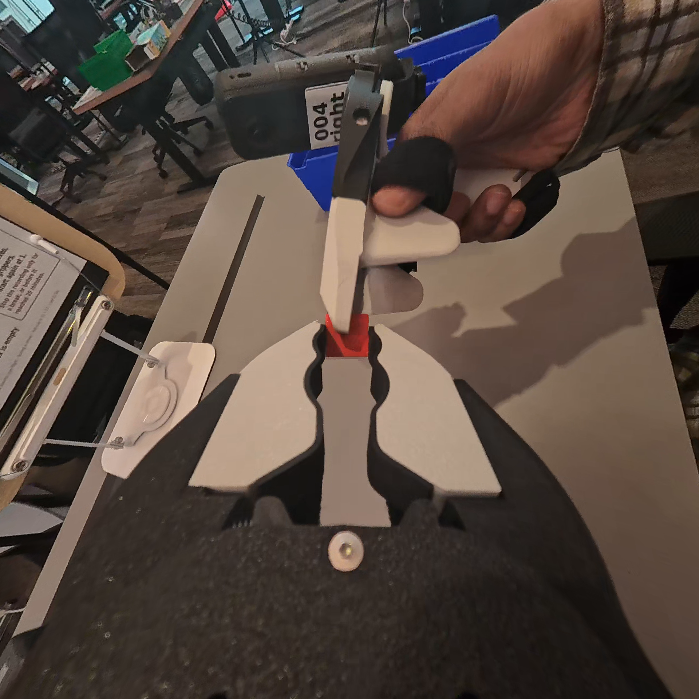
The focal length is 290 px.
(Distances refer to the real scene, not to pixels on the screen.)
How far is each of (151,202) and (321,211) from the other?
2.872 meters

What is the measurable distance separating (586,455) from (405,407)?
27.6 cm

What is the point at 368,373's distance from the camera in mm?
371

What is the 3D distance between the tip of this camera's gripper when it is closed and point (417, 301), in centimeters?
7.1

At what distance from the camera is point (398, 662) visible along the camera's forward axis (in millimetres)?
39

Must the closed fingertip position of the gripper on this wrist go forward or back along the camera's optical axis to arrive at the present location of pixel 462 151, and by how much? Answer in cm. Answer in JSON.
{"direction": "forward", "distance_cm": 2.0}

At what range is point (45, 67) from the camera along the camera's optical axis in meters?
2.969

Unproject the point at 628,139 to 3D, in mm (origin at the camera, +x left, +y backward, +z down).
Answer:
(-169, -178, -127)

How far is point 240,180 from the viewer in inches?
26.92

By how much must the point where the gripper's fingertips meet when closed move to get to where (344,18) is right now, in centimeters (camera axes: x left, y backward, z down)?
(4.0, -247.9, -295.4)

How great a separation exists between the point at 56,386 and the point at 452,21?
217.9cm

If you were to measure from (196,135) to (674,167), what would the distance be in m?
3.451

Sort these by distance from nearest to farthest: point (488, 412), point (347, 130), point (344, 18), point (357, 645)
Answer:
point (357, 645)
point (488, 412)
point (347, 130)
point (344, 18)

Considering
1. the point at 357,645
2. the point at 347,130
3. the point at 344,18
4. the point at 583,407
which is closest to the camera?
the point at 357,645

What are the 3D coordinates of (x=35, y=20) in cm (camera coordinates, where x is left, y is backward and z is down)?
(381.1, -356.0, -399.3)

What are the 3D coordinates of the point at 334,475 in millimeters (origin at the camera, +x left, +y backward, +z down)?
(17, -335, 144)

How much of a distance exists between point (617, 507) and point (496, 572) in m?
0.292

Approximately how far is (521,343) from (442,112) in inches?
9.93

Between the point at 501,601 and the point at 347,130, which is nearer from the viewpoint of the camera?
the point at 501,601

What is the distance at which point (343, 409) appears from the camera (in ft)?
1.195

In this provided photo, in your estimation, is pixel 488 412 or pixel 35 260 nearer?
pixel 488 412

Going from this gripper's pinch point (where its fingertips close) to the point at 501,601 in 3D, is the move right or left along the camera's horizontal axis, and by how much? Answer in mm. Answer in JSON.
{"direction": "right", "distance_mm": 24}

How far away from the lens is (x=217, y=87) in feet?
0.541

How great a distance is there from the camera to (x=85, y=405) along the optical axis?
1045 millimetres

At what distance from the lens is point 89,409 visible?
1.057 meters

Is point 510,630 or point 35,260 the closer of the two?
point 510,630

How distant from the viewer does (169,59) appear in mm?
1734
